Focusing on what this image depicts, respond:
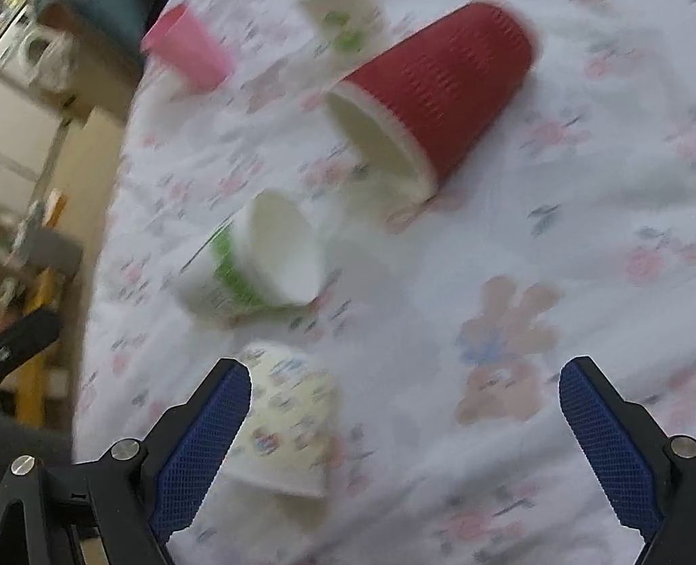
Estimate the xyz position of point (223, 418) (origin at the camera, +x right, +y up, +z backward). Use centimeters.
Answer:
(-3.4, -3.6, -10.4)

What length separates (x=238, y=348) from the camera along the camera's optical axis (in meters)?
0.272

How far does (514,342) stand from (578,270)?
51 mm

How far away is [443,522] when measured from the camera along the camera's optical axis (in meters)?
0.175

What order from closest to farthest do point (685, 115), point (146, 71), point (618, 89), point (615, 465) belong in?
point (615, 465)
point (685, 115)
point (618, 89)
point (146, 71)

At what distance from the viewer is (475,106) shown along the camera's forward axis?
0.202m

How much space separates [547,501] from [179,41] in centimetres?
46.3

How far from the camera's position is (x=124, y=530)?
0.056 m

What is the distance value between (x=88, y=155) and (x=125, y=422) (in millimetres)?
1990

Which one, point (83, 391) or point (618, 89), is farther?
point (83, 391)

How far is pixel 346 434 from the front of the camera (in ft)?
0.731

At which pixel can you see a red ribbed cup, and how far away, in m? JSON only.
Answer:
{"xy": [443, 97], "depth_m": 0.191}

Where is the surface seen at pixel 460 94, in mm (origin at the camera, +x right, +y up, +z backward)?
(56, 97, -195)

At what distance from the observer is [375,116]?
0.604 ft

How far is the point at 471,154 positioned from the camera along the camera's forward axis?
0.237 meters

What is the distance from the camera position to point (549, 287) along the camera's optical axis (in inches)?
7.69

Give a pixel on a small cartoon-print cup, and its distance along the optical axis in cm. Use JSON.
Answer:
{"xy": [287, 428], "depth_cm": 18.8}

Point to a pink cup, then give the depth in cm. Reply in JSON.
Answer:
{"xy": [186, 50], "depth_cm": 35.1}

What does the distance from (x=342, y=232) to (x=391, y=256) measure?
0.133 feet

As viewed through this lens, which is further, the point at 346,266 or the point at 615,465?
the point at 346,266
